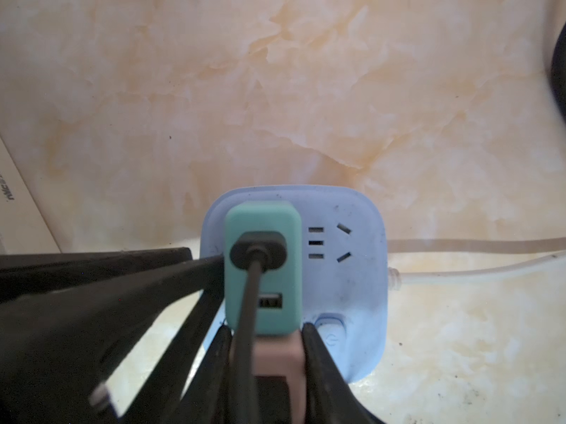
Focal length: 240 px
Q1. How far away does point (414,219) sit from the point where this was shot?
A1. 15.6 centimetres

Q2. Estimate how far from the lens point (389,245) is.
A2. 15.6 centimetres

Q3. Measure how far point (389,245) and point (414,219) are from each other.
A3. 2.2 centimetres

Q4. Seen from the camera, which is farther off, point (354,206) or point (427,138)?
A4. point (427,138)

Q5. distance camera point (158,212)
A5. 15.4 centimetres

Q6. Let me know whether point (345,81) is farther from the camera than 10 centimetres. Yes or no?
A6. yes

